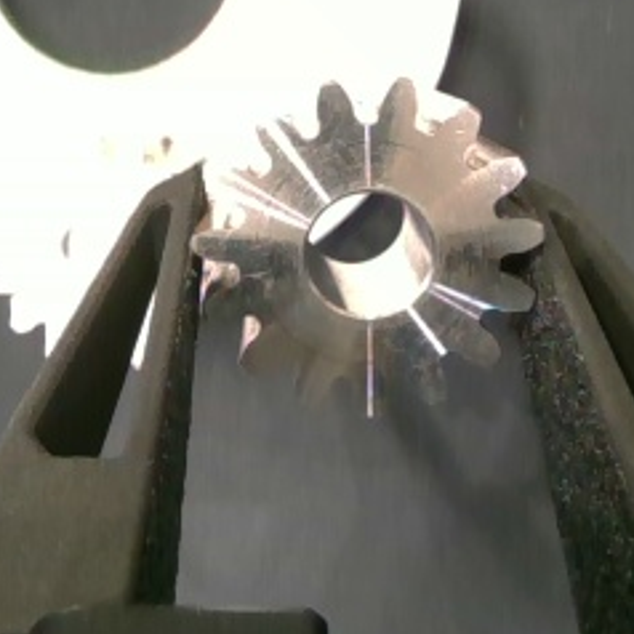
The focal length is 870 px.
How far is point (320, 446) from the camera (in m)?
0.194
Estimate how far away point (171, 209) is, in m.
0.106
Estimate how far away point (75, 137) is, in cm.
17.1
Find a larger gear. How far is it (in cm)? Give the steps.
Location: (360, 318)
Edges: (234, 305), (517, 182)
Span in pixels = √((517 - 234)² + (305 - 182)²) = 309 px
Real span ≈ 3.7 cm
Depth = focal length × real span / span in pixels = 870 × 3.7 / 309 = 10.4 cm
